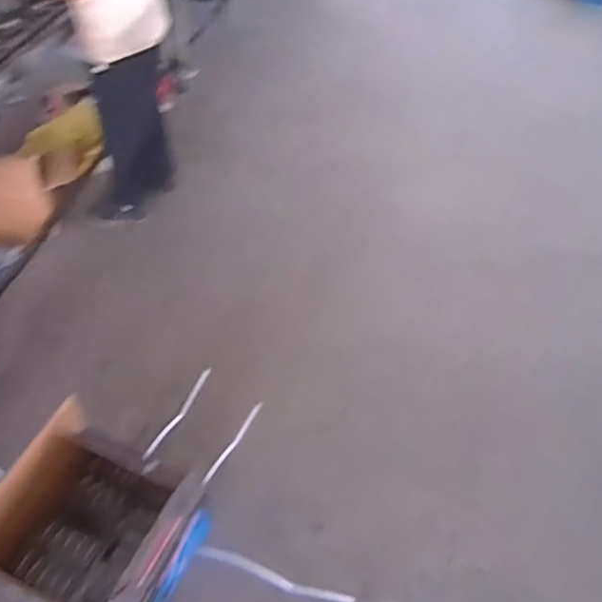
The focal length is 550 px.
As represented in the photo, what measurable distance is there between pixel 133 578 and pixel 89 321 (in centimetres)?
111.9

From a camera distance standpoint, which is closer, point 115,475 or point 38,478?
point 38,478

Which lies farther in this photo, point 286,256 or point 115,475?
point 286,256

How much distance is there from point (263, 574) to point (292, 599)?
0.333 ft

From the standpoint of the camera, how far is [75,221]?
2.351m

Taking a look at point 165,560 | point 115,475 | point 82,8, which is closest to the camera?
point 165,560

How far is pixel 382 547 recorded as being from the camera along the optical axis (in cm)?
158.4

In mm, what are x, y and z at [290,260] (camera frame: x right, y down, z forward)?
(-39, -153, 2054)

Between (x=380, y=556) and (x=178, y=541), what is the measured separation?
598 mm

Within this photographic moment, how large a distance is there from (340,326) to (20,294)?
123.9 centimetres

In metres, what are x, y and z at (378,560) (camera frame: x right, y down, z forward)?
(0.225, 0.749, 1.569)

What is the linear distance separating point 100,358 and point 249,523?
0.812 metres

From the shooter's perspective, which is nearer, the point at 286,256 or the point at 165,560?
the point at 165,560

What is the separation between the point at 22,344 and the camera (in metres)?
2.099

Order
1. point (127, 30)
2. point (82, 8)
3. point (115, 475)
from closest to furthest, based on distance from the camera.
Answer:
point (115, 475)
point (82, 8)
point (127, 30)

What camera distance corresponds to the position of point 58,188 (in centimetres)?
233.3

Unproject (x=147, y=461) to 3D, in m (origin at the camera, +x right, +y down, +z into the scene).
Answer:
(-0.487, 0.513, 1.753)

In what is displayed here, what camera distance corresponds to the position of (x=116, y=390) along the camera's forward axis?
191.7 centimetres

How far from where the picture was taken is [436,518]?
1656 millimetres

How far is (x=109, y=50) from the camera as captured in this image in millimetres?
2002

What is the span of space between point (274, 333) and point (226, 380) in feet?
0.797

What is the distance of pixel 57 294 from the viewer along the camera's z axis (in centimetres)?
223.8

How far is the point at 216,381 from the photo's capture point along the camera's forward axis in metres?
1.882
